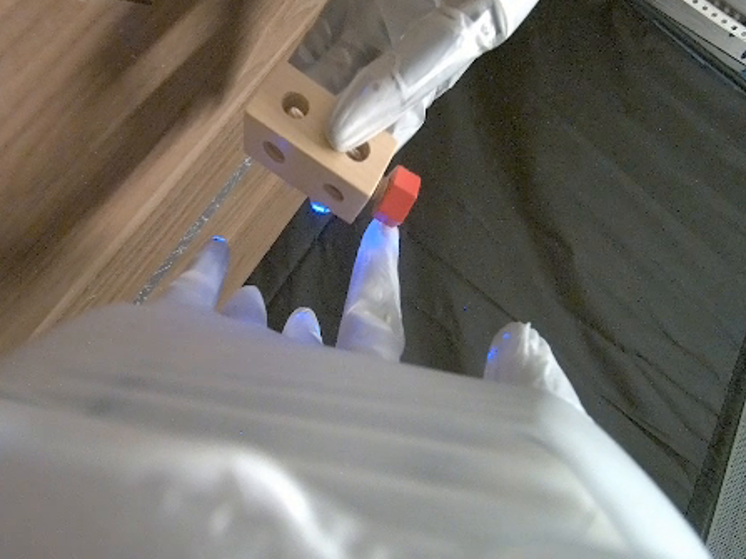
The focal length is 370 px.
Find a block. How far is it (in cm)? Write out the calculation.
Pixel: (311, 139)
Opposite edges: (253, 98), (376, 185)
Span in pixels = √((376 − 253)² + (185 − 98)²) = 151 px
Actual span ≈ 6.2 cm
Depth = focal length × actual span ÷ span in pixels = 370 × 6.2 ÷ 151 = 15.2 cm
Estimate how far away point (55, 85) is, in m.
0.162
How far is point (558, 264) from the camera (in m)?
0.685
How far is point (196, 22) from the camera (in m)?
0.211
